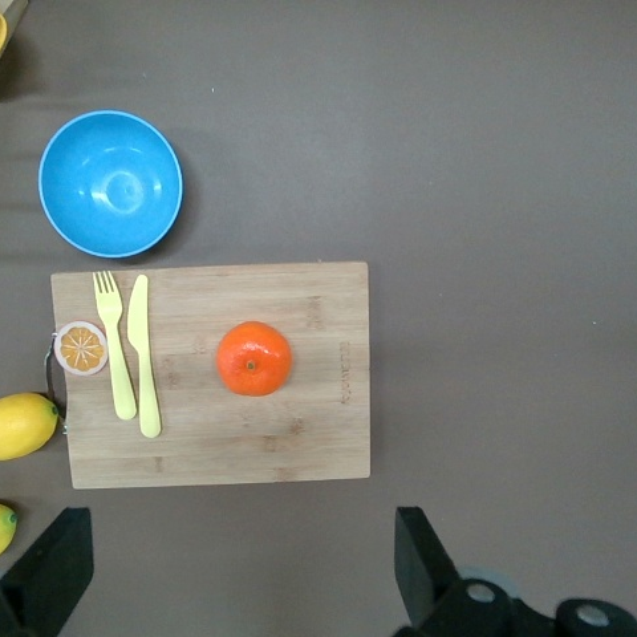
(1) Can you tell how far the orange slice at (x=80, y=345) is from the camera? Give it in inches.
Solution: 21.1 inches
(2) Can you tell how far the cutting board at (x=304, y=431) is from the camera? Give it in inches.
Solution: 22.0 inches
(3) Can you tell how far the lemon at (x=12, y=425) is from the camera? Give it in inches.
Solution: 20.2 inches
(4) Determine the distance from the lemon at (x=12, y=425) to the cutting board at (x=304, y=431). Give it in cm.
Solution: 29.9 centimeters
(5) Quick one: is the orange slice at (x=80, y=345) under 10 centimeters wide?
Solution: Yep
